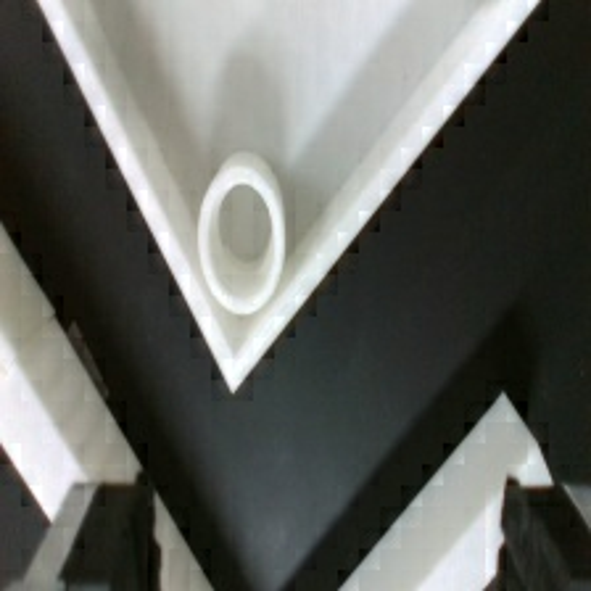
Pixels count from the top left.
Could you tell me how far apart the spot at (x=62, y=183) and the spot at (x=130, y=117) really are? No need to be exact.
Looks like 42 millimetres.
Range to the spot at (x=130, y=117)? No need to be exact.
Maybe 160 millimetres.
What depth does the camera see the spot at (x=62, y=183) at? No need to be exact.
Somewhere near 178 millimetres.
the spot at (x=368, y=402) or the spot at (x=273, y=77) nearer to camera
It's the spot at (x=273, y=77).
Figure out the depth difference between the spot at (x=317, y=558) and the closer spot at (x=32, y=246)
No need to be exact.
31 millimetres farther.
The spot at (x=441, y=341) — depth? No need to be exact.
198 millimetres, roughly.
What is the distance between the spot at (x=441, y=341) and the spot at (x=32, y=246), measured point to point? No need to be exact.
Roughly 186 millimetres in a straight line.
